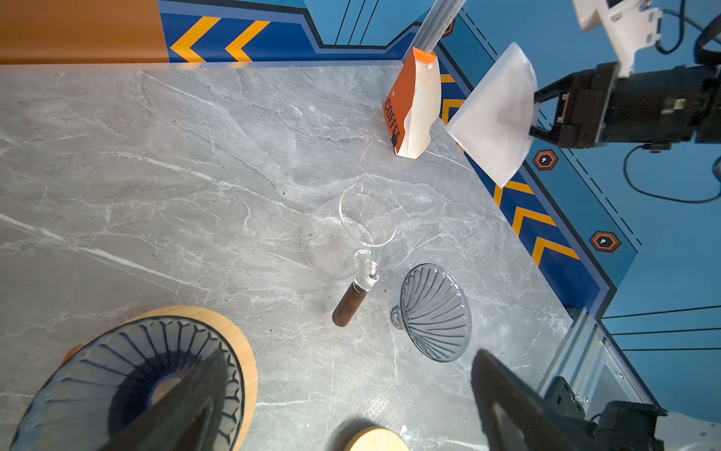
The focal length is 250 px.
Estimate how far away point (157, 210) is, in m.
0.31
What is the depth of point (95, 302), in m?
0.25
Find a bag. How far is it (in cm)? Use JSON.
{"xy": [414, 105], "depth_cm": 46.1}
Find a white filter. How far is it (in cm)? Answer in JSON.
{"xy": [495, 113], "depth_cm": 30.7}
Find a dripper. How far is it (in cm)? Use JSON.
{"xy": [128, 375], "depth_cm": 16.4}
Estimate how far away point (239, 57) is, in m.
0.47
